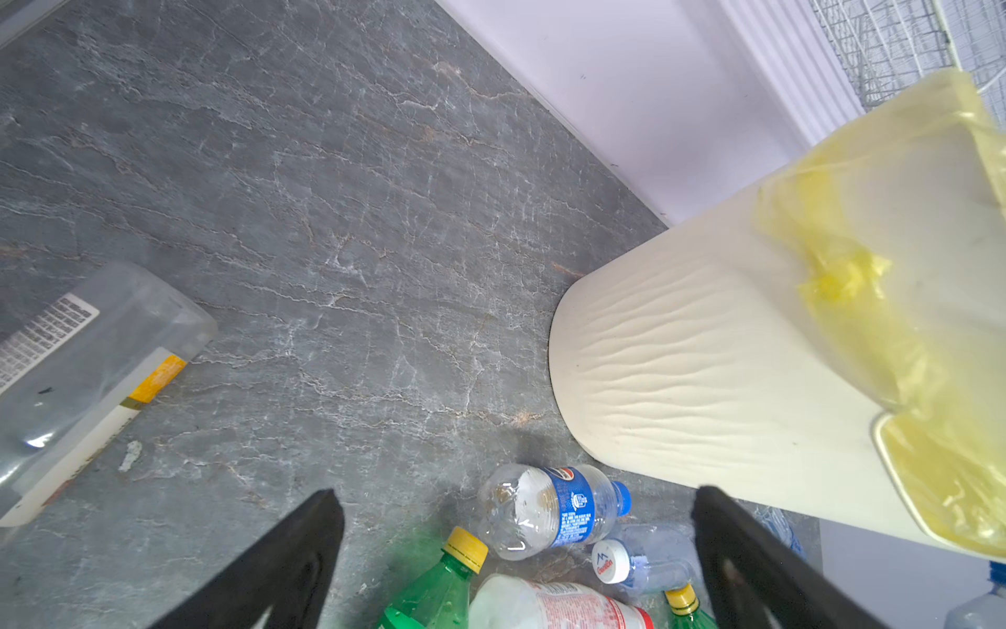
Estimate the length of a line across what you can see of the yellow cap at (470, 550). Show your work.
True size ≈ 3.0 cm
Edge pixels: (449, 536), (484, 560)
Size in the image = sqrt((484 - 449)^2 + (560 - 536)^2) = 42 px
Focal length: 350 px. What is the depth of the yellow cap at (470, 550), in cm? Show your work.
Distance = focal length * true size / size in the image = 350 * 3.0 / 42 = 25.0 cm
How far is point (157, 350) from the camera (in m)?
0.201
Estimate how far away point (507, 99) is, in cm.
43.4
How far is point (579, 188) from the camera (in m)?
0.472
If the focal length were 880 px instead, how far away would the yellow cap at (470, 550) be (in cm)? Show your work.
Distance = focal length * true size / size in the image = 880 * 3.0 / 42 = 62.9 cm
